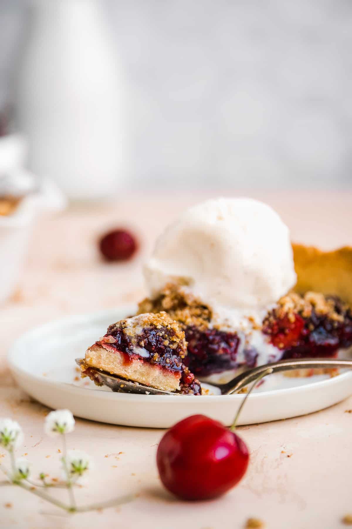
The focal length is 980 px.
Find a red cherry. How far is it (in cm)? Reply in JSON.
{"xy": [200, 458], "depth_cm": 26.7}
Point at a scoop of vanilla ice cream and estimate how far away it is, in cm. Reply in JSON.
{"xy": [226, 255], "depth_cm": 35.8}
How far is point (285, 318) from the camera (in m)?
0.359
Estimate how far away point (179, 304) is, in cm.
36.4
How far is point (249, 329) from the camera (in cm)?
35.4
